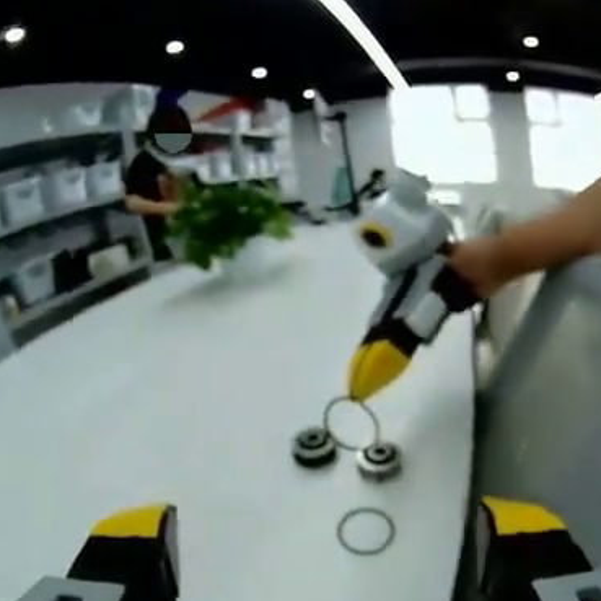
(1) Between the small metal wheel seen at <313, 443> and the green plant, which is further from where the shot was taken?
Solution: the green plant
(2) open gripper how much for the small metal wheel seen at <313, 443>? Give it in mm.
Solution: roughly 41mm
(3) Can you estimate how far the green plant seen at <219, 219> is from the small metal wheel seen at <313, 443>? Give it in mm.
Solution: roughly 693mm
